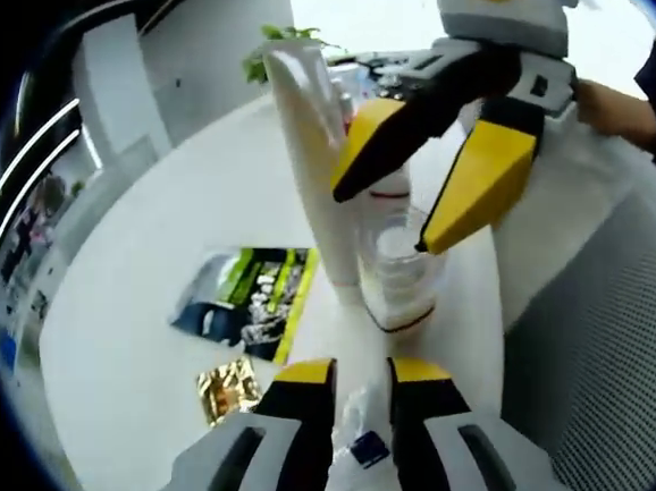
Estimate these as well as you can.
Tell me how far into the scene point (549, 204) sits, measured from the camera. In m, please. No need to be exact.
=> 1.19 m
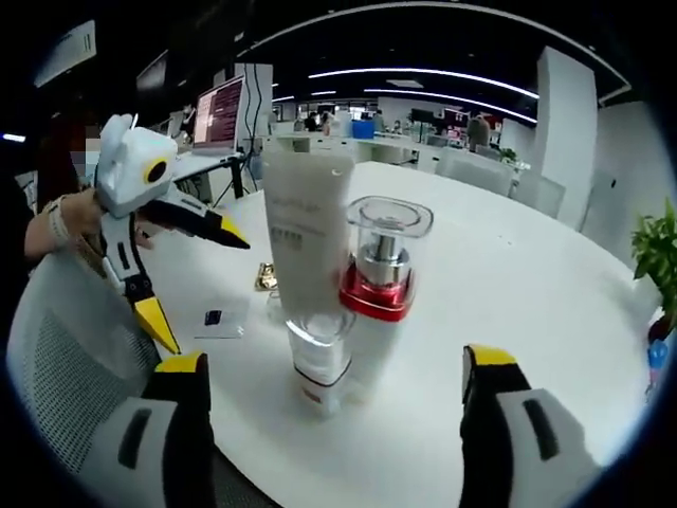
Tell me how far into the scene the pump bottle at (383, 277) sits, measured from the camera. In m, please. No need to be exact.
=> 0.10 m
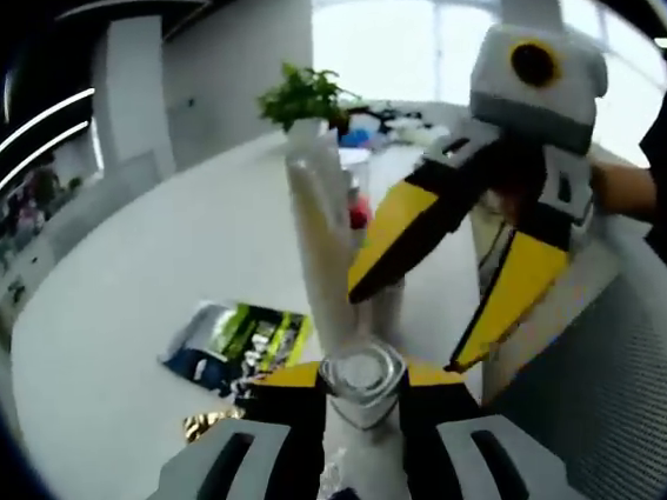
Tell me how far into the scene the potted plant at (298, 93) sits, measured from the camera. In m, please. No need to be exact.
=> 0.84 m
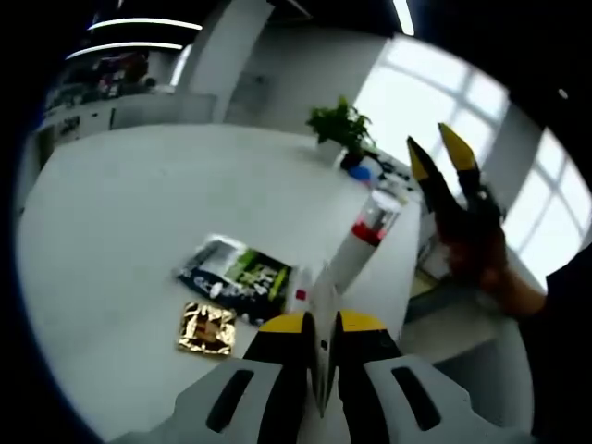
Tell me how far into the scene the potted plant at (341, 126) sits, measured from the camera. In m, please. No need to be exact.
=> 0.91 m
